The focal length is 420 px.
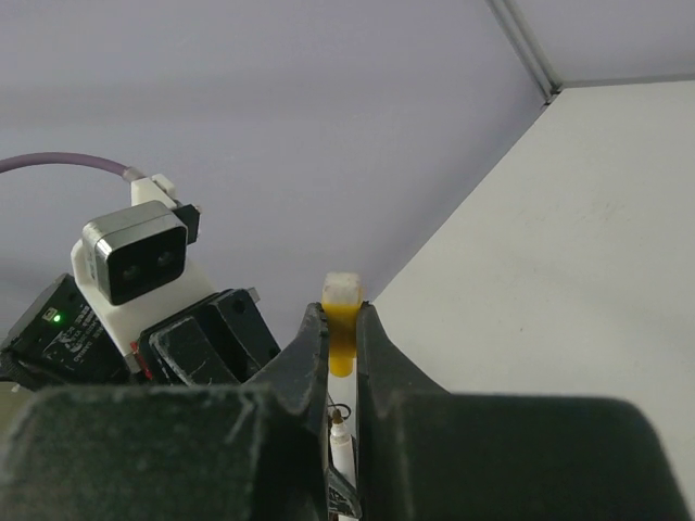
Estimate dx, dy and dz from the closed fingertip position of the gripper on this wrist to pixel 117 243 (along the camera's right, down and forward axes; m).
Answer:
(-0.106, -0.027, 0.045)

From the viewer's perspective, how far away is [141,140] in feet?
2.11

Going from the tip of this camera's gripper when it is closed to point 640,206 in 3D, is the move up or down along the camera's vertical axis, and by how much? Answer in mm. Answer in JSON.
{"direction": "up", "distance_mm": 88}

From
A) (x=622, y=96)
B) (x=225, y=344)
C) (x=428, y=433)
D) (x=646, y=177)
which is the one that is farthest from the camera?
(x=622, y=96)

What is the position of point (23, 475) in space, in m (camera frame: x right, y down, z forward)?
(-0.024, 0.015, 0.030)

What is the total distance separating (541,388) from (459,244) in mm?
304

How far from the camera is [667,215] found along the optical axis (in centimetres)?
48.8

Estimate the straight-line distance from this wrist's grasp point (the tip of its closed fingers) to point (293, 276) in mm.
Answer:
665

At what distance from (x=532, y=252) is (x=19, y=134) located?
74.2 cm

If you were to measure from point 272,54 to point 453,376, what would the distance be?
55.7 cm

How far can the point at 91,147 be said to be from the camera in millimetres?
624

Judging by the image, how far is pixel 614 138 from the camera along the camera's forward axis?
0.62 metres

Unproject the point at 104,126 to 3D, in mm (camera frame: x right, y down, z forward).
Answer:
(-362, -203, 621)

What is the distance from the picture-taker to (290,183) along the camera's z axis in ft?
2.44

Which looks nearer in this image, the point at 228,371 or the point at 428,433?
the point at 428,433

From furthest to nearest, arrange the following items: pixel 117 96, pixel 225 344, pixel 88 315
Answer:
pixel 117 96
pixel 88 315
pixel 225 344

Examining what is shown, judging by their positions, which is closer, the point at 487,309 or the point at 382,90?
the point at 487,309

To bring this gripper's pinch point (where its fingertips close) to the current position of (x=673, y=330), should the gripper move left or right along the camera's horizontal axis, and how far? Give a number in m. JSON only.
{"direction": "right", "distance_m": 0.320}

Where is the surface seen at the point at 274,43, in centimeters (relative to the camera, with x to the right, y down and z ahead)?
(-11.8, -34.7, 66.2)

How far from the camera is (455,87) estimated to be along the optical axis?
0.79 meters

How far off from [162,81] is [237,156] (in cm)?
15.2

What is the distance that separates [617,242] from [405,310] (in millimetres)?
323

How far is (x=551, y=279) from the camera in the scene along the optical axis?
54.5 cm

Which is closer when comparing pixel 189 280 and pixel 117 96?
pixel 189 280

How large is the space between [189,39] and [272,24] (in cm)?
12.7

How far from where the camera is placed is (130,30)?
1.945ft

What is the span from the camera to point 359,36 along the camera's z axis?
0.70 m
